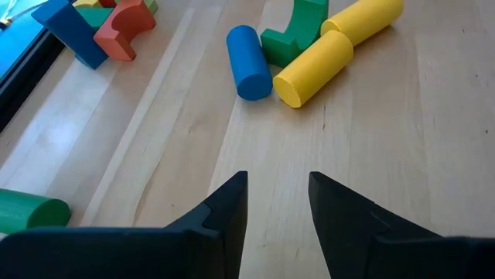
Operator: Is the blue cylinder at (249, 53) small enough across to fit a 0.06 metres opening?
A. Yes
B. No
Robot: A. Yes
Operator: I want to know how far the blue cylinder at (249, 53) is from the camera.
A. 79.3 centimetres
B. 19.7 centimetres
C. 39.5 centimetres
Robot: B. 19.7 centimetres
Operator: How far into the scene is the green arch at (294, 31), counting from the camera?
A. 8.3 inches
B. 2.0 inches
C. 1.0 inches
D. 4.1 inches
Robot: A. 8.3 inches
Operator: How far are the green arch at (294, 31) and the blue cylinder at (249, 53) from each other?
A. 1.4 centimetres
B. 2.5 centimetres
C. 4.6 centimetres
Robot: C. 4.6 centimetres
